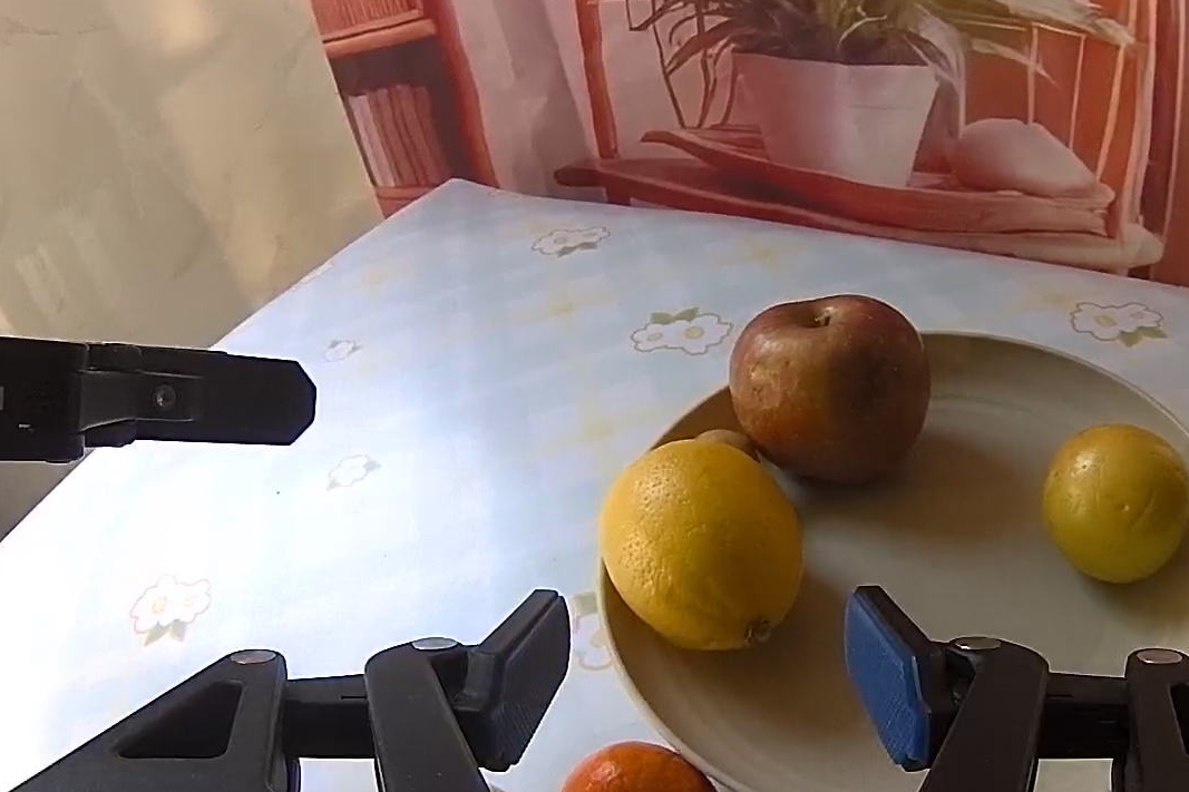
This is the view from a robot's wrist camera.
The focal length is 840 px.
4 inches wide hole, the apple pass or not
Return JSON.
Answer: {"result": true}
Check whether the width of the large yellow lemon @ (698, 534) is under 1 inch. Return JSON.
Answer: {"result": false}
So how far is the plate @ (772, 720) from the apple @ (828, 378), in inches? A rough figure will do. Return JSON.
Answer: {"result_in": 4}
distance from camera to the apple, in inches? A rough figure will do. Return JSON.
Answer: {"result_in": 10}
